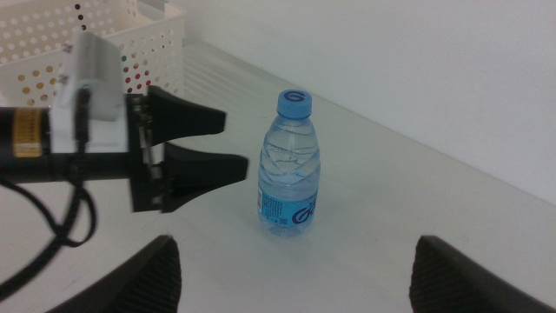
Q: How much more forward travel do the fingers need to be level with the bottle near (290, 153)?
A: around 9.7 in
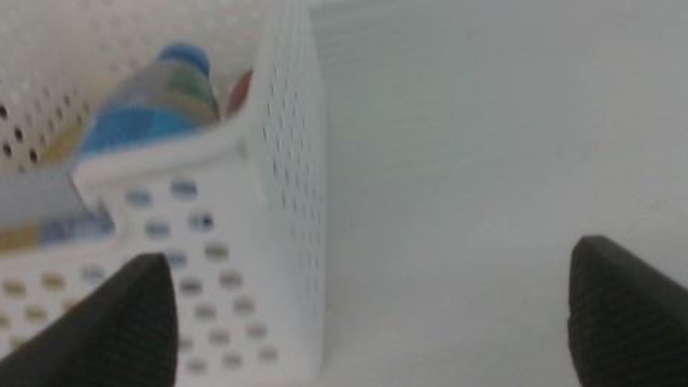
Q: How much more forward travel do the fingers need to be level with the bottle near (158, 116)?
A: around 7.5 in
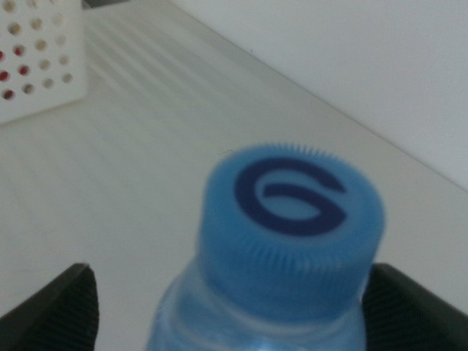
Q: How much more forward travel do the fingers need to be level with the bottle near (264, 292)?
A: around 4.2 in
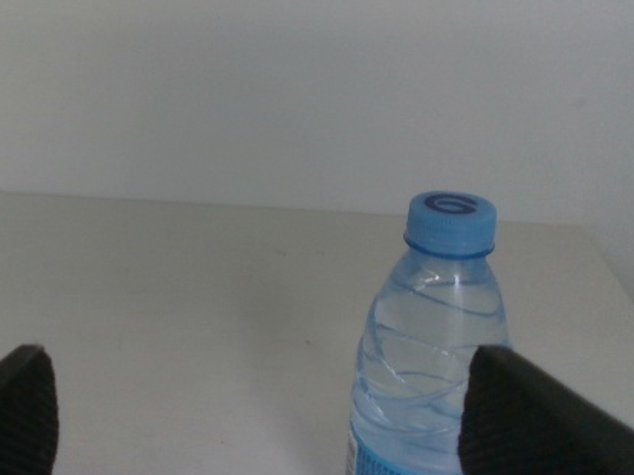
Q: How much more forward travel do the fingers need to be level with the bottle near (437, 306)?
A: around 4.7 in
